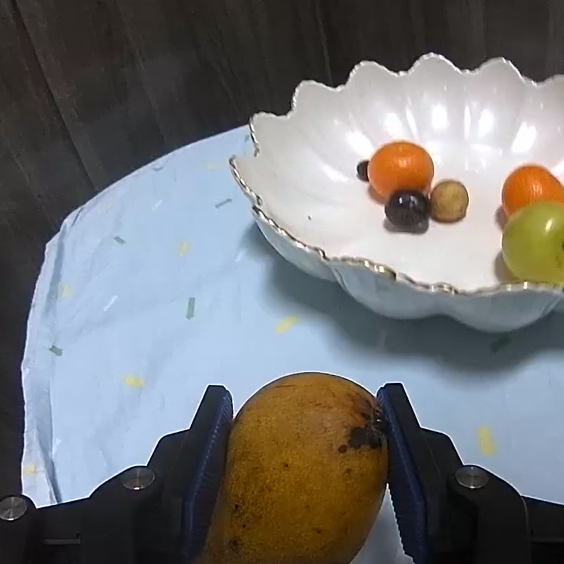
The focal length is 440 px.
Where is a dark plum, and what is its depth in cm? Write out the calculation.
Location: (408, 209)
Edges: (384, 210), (429, 213)
Span in pixels = sqrt((429 - 384)^2 + (213 - 210)^2) = 45 px
Physical span: about 2.9 cm
Depth = focal length * physical span / span in pixels = 440 * 2.9 / 45 = 28.4 cm
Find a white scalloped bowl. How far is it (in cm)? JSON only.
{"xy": [456, 121], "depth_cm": 33.8}
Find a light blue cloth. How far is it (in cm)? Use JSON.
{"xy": [179, 299], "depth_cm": 26.9}
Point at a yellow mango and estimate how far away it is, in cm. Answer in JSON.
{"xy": [298, 485], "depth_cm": 8.8}
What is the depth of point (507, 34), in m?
0.45
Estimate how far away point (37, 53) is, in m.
0.33
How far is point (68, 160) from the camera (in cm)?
40.4
